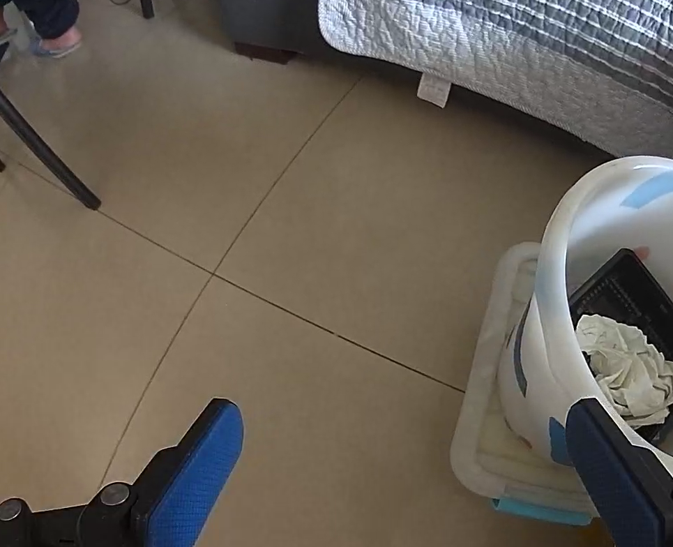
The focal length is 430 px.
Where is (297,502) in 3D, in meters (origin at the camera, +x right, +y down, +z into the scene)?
(-0.048, 0.236, 0.401)

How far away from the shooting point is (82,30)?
0.870m

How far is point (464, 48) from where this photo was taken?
1.496ft

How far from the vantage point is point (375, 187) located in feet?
1.829

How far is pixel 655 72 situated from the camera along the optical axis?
1.068 feet

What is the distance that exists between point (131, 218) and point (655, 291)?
629 millimetres

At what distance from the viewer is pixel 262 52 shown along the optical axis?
68.9 cm

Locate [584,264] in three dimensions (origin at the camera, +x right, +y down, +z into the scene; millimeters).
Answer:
(177, -8, 271)

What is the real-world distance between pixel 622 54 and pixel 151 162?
0.653 meters

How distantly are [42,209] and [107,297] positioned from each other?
253 mm

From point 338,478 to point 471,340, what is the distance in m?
0.211

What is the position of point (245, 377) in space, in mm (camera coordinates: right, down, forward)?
(-104, 115, 464)

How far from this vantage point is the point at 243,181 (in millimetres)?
580

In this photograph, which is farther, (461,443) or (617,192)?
(461,443)

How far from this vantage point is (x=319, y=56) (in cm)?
68.8

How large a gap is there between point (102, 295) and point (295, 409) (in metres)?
0.308

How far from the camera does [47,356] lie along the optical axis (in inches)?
19.28

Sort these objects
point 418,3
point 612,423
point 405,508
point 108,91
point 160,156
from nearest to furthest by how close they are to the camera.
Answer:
point 612,423 → point 405,508 → point 418,3 → point 160,156 → point 108,91

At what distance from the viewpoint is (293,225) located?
1.776 ft

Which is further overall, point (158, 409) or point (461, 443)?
point (158, 409)

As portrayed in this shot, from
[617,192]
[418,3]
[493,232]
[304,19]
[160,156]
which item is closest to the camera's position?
[617,192]

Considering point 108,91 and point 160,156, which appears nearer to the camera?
point 160,156

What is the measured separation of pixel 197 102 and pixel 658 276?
0.697 metres
